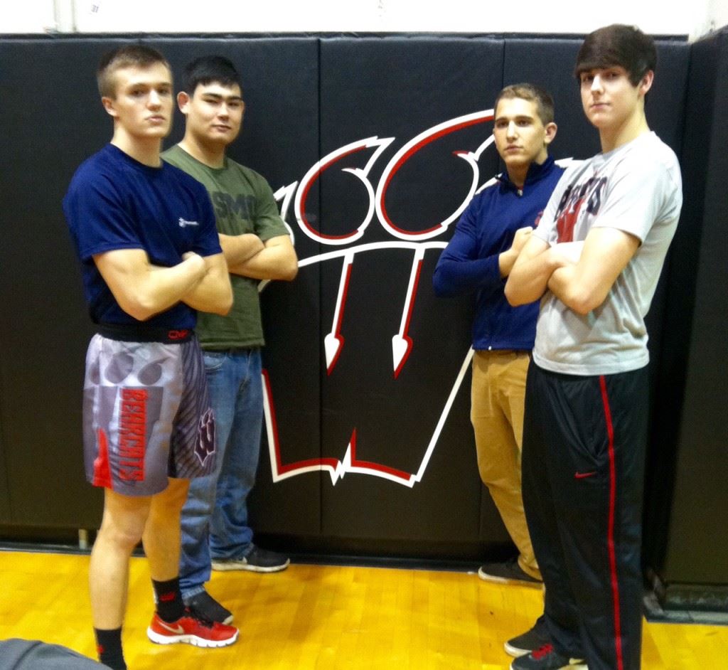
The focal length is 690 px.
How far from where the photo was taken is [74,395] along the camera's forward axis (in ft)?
8.59

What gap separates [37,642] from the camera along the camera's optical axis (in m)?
0.91

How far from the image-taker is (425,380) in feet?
8.33

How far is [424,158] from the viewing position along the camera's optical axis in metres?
2.41

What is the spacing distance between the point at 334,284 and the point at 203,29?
1.07m

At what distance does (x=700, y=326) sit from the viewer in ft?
7.23

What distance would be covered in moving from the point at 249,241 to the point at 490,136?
0.89 m

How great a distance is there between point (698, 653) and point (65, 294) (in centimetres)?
246

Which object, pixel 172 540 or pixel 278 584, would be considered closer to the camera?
pixel 172 540

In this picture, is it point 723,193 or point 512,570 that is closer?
point 723,193

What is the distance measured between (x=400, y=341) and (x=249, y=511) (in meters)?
0.89

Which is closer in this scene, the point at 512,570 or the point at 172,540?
the point at 172,540

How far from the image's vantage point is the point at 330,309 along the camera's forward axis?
2.52 metres

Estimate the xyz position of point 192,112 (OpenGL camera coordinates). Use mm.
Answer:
(-550, 711, -2221)

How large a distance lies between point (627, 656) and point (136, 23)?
2613 millimetres

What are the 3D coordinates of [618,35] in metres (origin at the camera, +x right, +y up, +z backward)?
(0.57, 0.68, -1.56)

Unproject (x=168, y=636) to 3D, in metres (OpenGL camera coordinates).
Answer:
(-0.61, -0.95, -2.17)

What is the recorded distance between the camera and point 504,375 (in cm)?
228

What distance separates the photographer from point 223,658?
212 centimetres

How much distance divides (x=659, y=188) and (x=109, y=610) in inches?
67.8

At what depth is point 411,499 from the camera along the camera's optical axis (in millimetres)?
2617
